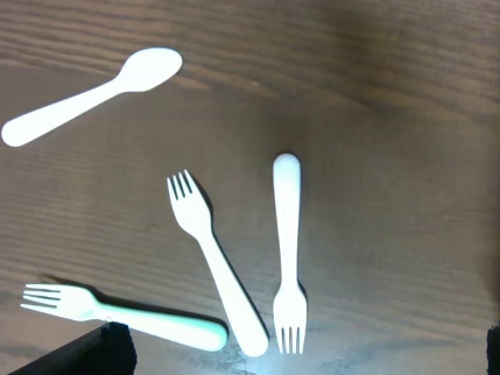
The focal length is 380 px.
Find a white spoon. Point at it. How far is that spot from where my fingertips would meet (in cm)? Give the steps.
Where the fingertips would meet: at (300, 344), depth ~ 9.5 cm
White spoon: at (93, 93), depth ~ 31.5 cm
Forward = object depth - fingertip depth = 31.5 - 9.5 = 22.0 cm
Right of the fingertips ~ -17.6 cm
Down from the fingertips ~ -13.2 cm
Total distance = sqrt(forward**2 + right**2 + down**2) = sqrt(22.0**2 + (-17.6)**2 + (-13.2)**2) = 31.1 cm
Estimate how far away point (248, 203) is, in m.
0.310
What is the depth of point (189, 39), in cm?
32.1
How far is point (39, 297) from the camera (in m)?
0.301
